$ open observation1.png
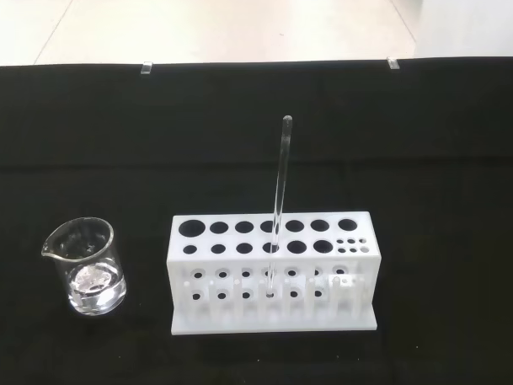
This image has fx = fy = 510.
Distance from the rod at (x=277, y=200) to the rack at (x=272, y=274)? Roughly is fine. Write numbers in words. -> nine centimetres
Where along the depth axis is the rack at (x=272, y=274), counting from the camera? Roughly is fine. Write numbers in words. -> fifty-six centimetres
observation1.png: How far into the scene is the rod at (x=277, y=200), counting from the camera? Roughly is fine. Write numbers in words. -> fifty-two centimetres
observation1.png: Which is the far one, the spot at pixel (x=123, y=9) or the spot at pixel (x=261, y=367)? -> the spot at pixel (x=123, y=9)
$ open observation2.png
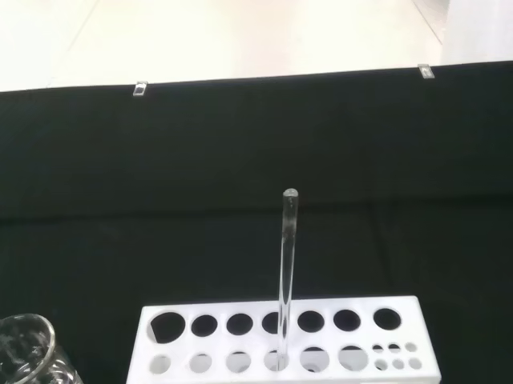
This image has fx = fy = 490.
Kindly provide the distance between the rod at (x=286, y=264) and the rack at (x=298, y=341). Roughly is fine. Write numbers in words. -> ten centimetres
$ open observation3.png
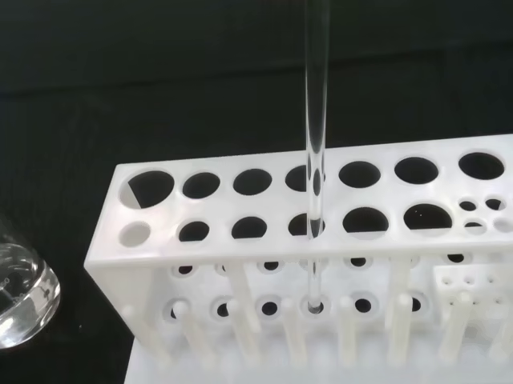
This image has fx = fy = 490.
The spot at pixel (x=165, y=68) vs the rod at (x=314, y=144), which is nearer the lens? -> the rod at (x=314, y=144)
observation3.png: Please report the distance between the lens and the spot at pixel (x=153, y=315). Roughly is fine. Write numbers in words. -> thirty centimetres
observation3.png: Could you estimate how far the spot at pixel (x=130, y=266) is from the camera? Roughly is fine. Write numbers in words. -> twenty-four centimetres
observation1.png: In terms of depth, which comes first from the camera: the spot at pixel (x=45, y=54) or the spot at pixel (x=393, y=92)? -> the spot at pixel (x=393, y=92)
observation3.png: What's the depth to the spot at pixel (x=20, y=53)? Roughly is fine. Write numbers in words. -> fifty-six centimetres
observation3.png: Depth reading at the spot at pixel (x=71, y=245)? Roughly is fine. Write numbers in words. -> thirty-six centimetres
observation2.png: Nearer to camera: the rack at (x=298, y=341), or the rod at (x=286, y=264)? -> the rod
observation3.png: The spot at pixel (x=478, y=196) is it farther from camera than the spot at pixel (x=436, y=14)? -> no
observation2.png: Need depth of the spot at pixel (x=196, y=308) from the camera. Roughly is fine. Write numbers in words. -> forty-one centimetres
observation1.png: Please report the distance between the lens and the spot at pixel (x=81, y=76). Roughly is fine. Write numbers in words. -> one hundred one centimetres
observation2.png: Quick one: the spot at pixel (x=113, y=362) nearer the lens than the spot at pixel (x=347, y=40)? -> yes
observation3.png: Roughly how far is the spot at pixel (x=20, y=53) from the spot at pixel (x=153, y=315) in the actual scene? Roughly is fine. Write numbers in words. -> forty-one centimetres
